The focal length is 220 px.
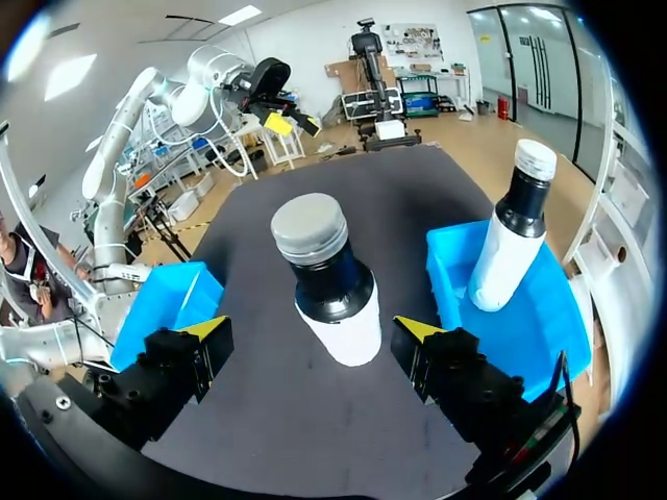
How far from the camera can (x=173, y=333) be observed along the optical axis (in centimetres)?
6.6

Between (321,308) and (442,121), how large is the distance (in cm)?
367.9

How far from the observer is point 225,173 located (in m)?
3.18

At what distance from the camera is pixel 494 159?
1.68m

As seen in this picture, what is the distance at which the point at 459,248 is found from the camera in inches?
9.92

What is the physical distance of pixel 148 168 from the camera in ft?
11.30

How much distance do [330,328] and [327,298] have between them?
2.9 centimetres

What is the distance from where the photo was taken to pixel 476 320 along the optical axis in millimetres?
212

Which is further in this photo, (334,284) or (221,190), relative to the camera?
(221,190)

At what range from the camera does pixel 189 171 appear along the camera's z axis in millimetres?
3902

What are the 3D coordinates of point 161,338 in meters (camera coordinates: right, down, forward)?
(-0.059, 0.035, 0.060)

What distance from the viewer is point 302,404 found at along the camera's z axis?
0.20 m

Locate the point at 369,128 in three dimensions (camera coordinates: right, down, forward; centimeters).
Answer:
(61.5, -147.3, 250.1)

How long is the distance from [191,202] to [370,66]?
2.67m

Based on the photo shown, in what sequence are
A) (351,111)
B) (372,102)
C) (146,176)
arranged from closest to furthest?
(146,176)
(372,102)
(351,111)

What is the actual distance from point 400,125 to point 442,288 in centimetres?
235.1

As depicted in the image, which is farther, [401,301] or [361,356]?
[401,301]

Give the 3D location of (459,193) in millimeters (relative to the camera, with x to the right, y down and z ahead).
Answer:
(286, -105, 385)

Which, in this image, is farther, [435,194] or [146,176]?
[146,176]

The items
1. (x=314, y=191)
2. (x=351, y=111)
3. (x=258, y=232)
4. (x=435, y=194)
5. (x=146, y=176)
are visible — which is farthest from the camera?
(x=351, y=111)

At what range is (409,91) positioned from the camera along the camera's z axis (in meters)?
2.91

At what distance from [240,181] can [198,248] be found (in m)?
2.46

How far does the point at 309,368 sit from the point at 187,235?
2.42 metres
